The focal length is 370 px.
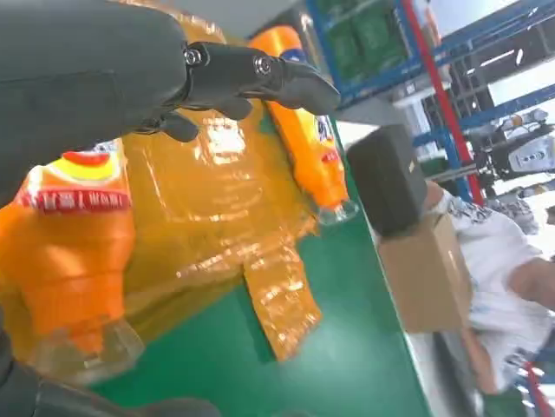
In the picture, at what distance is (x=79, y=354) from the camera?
20.5 cm

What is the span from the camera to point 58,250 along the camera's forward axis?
0.640 feet

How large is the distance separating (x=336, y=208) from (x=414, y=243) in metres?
0.314

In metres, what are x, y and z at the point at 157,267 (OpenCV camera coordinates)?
(-0.106, 0.052, 0.320)

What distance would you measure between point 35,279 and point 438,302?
2.597 ft

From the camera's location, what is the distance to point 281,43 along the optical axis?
1.774 feet

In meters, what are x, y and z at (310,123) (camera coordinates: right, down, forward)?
(0.048, -0.124, 0.549)

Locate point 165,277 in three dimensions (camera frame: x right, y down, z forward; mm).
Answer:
(-101, 62, 325)

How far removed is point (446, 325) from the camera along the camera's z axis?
0.806 meters

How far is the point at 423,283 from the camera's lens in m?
0.815

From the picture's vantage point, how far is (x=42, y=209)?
0.626ft

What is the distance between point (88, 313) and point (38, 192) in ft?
0.238

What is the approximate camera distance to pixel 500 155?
10.256 ft

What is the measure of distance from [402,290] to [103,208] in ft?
2.469

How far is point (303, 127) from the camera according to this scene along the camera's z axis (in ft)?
1.800

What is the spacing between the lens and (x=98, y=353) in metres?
0.209

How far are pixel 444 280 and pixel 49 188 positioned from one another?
0.780 meters
